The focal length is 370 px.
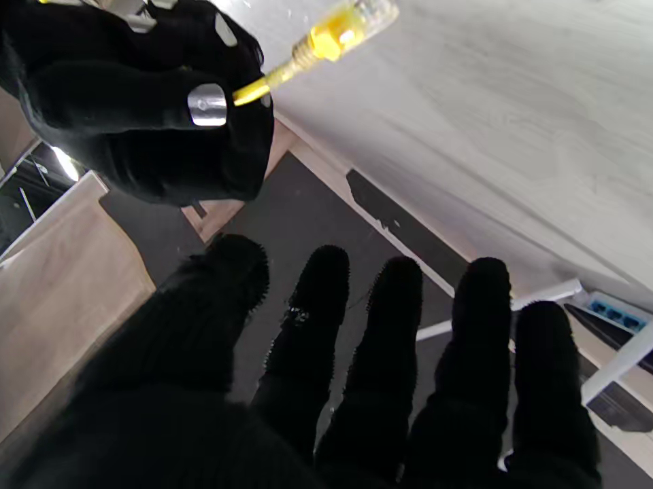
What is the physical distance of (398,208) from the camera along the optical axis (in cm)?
66.1

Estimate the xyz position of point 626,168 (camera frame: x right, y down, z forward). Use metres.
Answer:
(0.152, -0.038, 0.184)

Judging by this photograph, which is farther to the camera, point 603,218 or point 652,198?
point 603,218

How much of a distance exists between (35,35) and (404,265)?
18.0cm

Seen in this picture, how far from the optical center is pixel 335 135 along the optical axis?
566 millimetres

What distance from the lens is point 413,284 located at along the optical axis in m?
0.14

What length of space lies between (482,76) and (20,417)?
107.5cm

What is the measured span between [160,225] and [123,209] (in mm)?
145

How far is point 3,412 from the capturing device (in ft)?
2.72

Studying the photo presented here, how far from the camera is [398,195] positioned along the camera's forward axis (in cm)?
60.3

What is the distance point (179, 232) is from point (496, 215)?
0.71 meters

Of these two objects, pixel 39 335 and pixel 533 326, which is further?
pixel 39 335

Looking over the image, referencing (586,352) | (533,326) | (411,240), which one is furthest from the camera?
(411,240)

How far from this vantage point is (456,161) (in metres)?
0.33

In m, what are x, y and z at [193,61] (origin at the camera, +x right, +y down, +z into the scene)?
(-0.063, -0.086, 0.176)

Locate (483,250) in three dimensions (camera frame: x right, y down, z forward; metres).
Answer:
(0.215, 0.009, 0.502)

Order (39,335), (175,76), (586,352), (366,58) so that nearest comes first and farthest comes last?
(175,76) < (366,58) < (586,352) < (39,335)

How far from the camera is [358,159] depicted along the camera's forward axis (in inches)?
23.12

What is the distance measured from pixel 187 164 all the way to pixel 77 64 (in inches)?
2.27

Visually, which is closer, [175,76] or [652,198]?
[175,76]

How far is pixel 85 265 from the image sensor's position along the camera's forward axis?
899mm

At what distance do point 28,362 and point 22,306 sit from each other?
15.2cm

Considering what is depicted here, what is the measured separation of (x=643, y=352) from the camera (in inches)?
10.55
